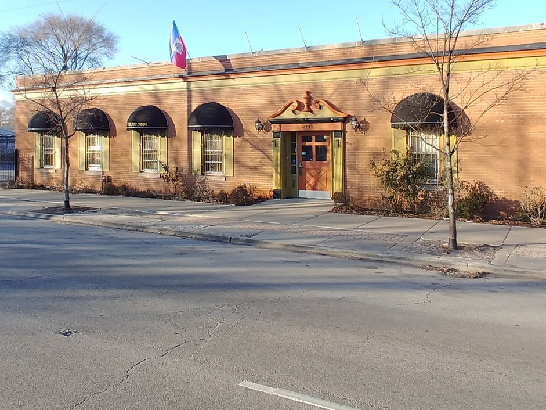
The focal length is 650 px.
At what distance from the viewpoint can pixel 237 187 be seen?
2165 cm

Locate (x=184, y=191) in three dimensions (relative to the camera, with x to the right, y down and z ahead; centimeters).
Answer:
(-317, -50, 2289)

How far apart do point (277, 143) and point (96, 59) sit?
5561cm

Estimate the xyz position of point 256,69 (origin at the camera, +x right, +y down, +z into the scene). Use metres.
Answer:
(-0.58, -4.48, 21.16)

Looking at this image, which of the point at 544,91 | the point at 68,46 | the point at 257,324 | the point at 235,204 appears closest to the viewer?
the point at 257,324

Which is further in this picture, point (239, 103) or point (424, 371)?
point (239, 103)

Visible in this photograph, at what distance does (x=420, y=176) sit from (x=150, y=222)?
24.6 ft

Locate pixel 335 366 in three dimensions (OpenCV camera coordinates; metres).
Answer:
(0.54, 1.43, 6.28)

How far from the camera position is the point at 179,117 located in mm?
22949

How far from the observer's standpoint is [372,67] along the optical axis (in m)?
19.2

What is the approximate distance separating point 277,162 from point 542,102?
796 centimetres

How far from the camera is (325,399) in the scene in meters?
5.46

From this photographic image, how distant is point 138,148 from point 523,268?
15684 mm

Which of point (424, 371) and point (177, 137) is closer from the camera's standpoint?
point (424, 371)

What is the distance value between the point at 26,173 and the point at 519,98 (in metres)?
20.3

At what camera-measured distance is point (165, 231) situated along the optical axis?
53.9 feet

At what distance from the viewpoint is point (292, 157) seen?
69.9ft

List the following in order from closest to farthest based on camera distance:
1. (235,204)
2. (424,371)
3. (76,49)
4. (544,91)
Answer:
1. (424,371)
2. (544,91)
3. (235,204)
4. (76,49)

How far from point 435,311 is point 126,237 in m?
8.65

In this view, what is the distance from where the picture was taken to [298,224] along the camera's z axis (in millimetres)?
16964

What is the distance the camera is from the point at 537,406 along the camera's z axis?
5620 mm

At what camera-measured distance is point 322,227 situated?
1639 cm

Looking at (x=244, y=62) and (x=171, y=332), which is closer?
(x=171, y=332)
